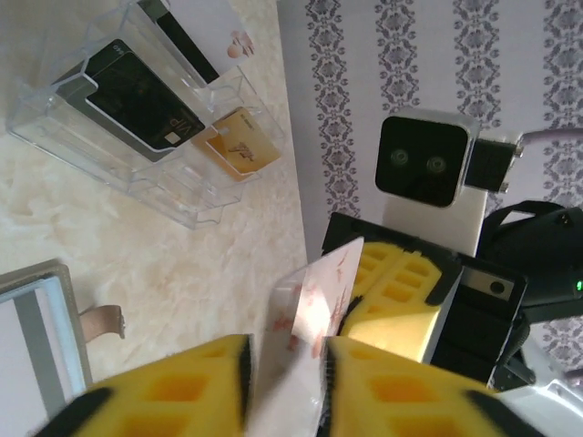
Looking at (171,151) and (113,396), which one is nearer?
(113,396)

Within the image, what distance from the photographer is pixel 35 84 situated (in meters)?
0.231

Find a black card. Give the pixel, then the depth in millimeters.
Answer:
[147, 104], 247 millimeters

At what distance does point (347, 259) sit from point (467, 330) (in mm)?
102

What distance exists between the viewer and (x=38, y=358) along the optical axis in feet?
0.705

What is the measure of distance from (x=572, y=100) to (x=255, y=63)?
52.6cm

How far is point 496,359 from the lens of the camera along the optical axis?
16.6cm

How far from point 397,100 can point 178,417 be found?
718 mm

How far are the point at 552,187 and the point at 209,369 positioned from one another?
732 mm

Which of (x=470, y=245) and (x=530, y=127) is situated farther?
(x=530, y=127)

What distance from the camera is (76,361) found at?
0.238m

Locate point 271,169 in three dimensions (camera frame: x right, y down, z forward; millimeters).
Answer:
(-24, -86, 594)

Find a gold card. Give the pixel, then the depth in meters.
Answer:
(241, 140), 0.330 meters

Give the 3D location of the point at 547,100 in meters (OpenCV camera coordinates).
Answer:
(0.444, -0.205, 0.601)

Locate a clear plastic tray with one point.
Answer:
(183,205)

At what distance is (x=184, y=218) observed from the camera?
14.48 inches

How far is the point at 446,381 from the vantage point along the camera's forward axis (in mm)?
66

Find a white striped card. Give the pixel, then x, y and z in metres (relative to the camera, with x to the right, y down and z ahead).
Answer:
[196, 31], at (-0.062, -0.132, 0.248)

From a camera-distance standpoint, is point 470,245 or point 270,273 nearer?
point 470,245

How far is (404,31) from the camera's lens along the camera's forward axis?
0.657m

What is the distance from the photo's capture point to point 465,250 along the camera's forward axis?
18.6cm
